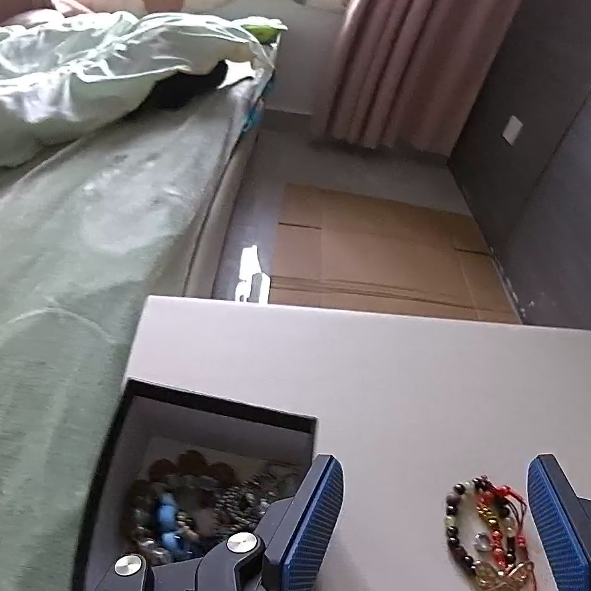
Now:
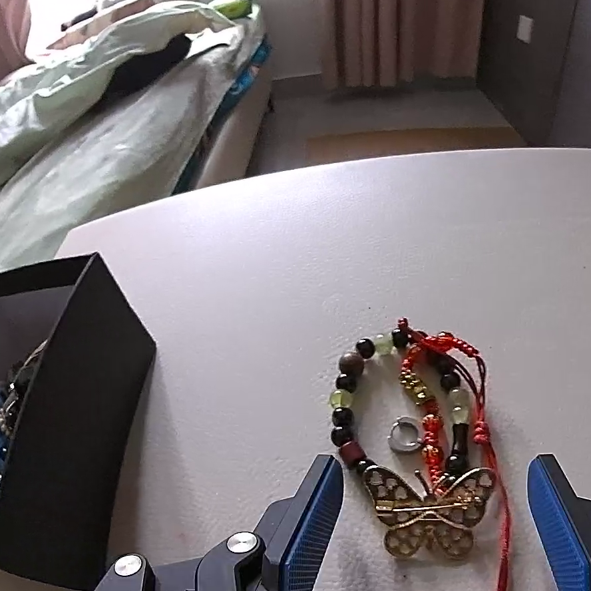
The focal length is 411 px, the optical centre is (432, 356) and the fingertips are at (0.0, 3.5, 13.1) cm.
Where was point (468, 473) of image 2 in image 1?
[519, 563]
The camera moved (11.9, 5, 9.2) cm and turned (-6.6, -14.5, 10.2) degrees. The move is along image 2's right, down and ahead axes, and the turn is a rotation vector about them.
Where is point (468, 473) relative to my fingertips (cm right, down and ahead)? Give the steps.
In image 1: (519, 563)
Lens distortion: too large to triangulate
Depth ≈ 12.5 cm
Right of the camera = (x − centre x) × depth ÷ focal length = (468 − 432) × 12.5 ÷ 411 = 1.1 cm
Down from the camera = (y − centre y) × depth ÷ focal length = (473 − 356) × 12.5 ÷ 411 = 3.6 cm
Offset = (right, down, depth) − fingertips = (1.1, 3.6, 12.5) − (0.0, 3.5, 13.1) = (1.1, 0.1, -0.6) cm
Between the fingers? yes
